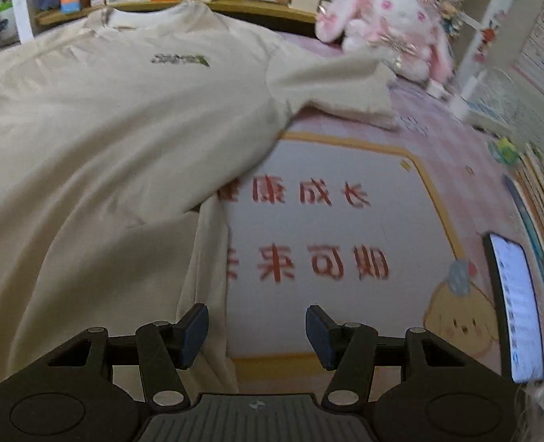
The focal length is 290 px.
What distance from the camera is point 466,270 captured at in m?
0.222

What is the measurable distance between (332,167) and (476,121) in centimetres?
36.2

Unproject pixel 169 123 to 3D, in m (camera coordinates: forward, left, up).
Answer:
(0.244, 0.090, 0.088)

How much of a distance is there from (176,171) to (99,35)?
1.227 feet

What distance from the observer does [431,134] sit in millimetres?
344

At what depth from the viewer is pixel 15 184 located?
0.178 meters

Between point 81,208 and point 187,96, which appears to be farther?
point 187,96

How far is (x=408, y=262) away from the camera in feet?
0.701

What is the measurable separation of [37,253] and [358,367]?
0.656 feet

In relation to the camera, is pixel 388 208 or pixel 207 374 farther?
pixel 388 208

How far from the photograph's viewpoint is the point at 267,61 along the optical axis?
1.176 ft

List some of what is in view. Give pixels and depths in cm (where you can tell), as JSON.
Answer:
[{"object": "cream t-shirt", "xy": [85, 134], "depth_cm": 22.1}, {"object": "phone", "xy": [515, 311]}, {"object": "plush bunny", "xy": [388, 24], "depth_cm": 37.2}]

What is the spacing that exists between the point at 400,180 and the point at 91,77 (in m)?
0.362

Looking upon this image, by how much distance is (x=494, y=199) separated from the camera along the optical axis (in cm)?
30.1

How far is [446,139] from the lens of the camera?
350 mm

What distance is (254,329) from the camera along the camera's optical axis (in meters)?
0.161

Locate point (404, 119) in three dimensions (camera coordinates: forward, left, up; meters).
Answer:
(0.348, -0.175, 0.135)

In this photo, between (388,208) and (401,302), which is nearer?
(401,302)
